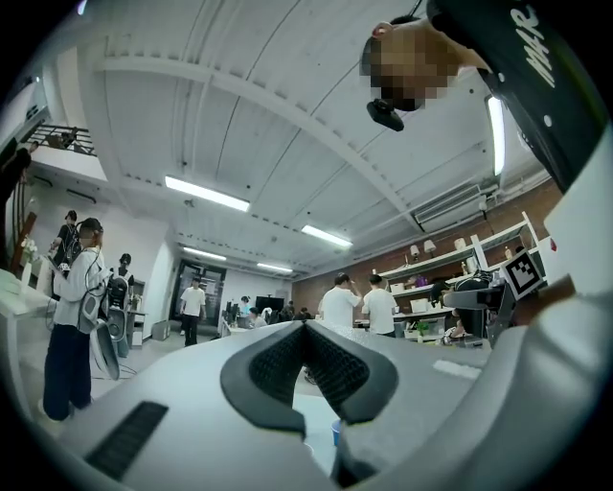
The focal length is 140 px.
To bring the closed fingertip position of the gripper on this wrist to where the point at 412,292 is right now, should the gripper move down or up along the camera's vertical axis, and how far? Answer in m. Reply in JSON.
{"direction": "down", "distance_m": 0.805}

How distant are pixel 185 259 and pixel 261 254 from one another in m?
3.194

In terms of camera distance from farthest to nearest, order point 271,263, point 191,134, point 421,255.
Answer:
point 271,263 > point 421,255 > point 191,134

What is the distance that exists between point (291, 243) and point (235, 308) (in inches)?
84.99

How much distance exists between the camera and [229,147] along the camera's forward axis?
1490mm

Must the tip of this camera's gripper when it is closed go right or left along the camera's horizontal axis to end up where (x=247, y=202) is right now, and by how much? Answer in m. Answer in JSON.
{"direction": "left", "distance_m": 0.812}

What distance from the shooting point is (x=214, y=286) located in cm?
491.6

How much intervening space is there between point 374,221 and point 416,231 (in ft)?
4.170

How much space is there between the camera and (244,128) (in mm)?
1298

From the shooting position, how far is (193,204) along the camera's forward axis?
1.925 metres

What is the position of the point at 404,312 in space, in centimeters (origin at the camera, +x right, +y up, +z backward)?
(198.2, -130.6, -243.8)

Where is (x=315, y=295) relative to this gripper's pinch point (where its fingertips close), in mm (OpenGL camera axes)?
(350, -1763, -5127)

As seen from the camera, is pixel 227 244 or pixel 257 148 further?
pixel 227 244

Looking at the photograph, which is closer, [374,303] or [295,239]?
[374,303]

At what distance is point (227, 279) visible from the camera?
505.4 centimetres

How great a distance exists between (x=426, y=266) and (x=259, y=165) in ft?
11.234

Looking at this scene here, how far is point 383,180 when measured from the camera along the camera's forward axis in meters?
1.908

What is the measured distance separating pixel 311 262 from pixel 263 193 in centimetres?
351.8

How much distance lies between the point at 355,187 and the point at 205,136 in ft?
7.287

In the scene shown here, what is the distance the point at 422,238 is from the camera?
2.919m

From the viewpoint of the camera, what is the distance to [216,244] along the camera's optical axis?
4.052m

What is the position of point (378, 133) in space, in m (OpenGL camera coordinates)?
(0.855, 1.334, -1.337)

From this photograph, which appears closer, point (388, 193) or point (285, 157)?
point (285, 157)

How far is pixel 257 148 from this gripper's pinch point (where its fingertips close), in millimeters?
2027

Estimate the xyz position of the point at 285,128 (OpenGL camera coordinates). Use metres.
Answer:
(-0.224, 1.333, -1.341)

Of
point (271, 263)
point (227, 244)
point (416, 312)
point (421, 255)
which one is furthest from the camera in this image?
point (271, 263)

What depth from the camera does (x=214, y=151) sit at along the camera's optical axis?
59.06 inches
